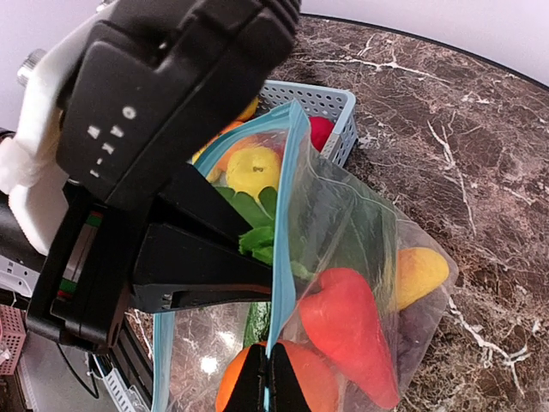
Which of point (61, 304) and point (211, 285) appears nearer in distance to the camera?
point (61, 304)

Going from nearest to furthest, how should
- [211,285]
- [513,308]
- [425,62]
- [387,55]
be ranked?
1. [211,285]
2. [513,308]
3. [425,62]
4. [387,55]

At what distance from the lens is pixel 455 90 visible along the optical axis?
1.152ft

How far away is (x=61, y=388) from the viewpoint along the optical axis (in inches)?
17.76

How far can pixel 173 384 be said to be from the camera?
14.14 inches

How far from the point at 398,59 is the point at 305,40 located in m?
0.20

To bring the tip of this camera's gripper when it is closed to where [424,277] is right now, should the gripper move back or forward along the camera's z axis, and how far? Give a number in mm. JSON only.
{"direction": "forward", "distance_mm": 146}

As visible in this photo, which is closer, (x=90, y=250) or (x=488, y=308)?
(x=90, y=250)

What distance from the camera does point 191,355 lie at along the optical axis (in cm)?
36.8

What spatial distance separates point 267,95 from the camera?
426 millimetres

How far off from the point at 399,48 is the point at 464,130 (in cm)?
20.3

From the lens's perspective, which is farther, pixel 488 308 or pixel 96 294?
pixel 488 308

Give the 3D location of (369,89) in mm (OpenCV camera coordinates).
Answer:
(161, -184, 418)

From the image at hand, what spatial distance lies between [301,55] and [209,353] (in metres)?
0.54

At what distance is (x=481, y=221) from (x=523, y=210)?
61 mm

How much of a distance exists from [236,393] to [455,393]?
11.72 inches

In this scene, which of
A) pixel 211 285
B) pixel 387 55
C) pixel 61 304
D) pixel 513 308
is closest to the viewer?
pixel 61 304

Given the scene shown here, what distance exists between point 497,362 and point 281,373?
30.0cm

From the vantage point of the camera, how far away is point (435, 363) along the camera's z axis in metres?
0.24

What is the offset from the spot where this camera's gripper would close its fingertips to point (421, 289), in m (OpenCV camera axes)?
(0.143, 0.025, 0.146)

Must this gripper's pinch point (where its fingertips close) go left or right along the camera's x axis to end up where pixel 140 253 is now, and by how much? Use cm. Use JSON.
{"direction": "left", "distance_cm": 4.1}

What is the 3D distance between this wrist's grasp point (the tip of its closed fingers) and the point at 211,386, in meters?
0.32

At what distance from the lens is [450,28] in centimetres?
37.0

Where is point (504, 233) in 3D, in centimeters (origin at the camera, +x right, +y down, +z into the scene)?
(27.2, 3.1, 25.9)

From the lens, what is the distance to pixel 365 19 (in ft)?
1.63

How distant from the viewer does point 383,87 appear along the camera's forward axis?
0.41 meters

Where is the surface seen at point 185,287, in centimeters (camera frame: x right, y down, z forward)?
(-2.8, 2.8, 9.5)
